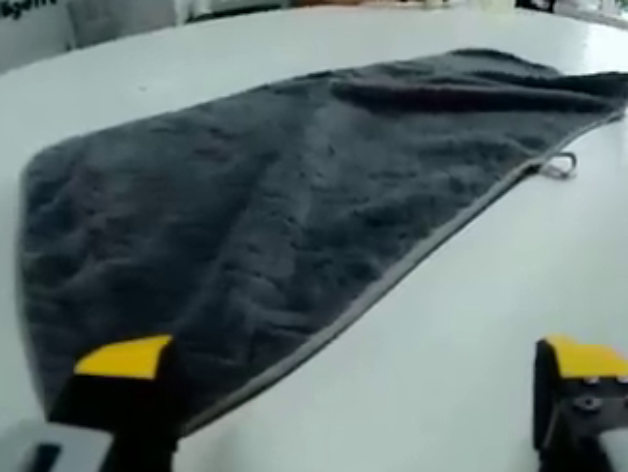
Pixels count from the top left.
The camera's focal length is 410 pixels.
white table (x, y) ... 404,449
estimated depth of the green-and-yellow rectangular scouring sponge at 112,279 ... not in the image
